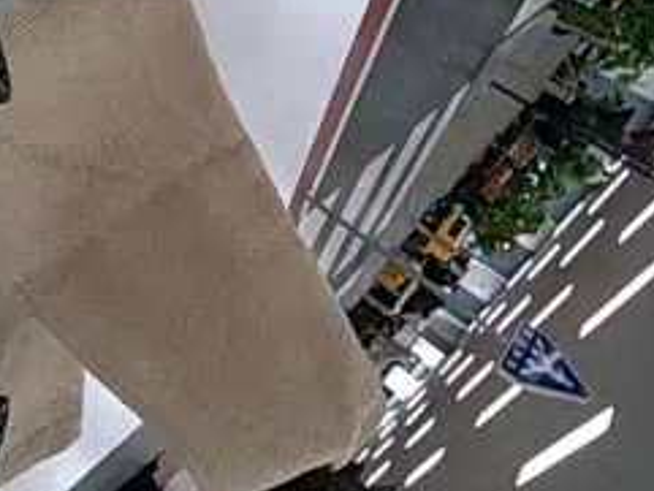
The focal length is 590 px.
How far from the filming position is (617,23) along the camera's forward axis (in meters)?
8.17

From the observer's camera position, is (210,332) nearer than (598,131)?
Yes

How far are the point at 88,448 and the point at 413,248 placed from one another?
889.4 centimetres

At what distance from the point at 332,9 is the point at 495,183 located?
1075.4cm

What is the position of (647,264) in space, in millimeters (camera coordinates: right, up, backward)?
(3476, -213, -7000)

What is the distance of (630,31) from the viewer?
812.7 centimetres

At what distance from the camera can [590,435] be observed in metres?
5.19

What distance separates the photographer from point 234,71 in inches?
18.04

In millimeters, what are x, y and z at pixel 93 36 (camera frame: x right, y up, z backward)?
(-126, 113, -303)

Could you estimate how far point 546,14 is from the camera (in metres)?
7.59

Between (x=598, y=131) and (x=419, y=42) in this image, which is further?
(x=598, y=131)

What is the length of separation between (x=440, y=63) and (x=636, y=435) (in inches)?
123.51

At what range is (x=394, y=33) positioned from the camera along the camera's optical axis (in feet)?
11.78

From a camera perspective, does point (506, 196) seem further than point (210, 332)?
Yes

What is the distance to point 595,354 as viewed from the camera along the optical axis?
6439 mm

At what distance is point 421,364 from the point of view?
35.349ft

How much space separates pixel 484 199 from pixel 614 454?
6.65m
